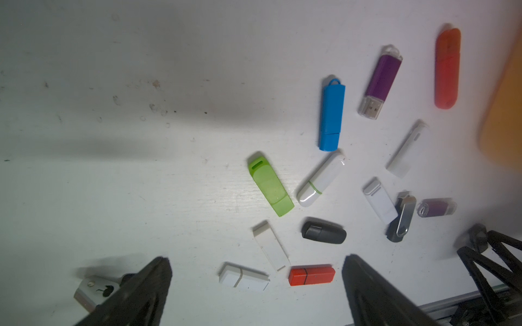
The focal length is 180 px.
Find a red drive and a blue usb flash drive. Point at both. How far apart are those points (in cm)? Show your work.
Red drive: at (314, 275), depth ≈ 21.0 cm
Blue usb flash drive: at (334, 91), depth ≈ 14.3 cm
Gap in the image plane ≈ 17.4 cm
Depth gap = 21.0 − 14.3 = 6.7 cm
Straight-line distance = √(gap in the image plane² + depth gap²) = √(17.4² + 6.7²) = 18.6 cm
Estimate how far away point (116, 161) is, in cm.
13.2
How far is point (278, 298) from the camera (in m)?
0.22
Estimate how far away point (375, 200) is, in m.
0.19
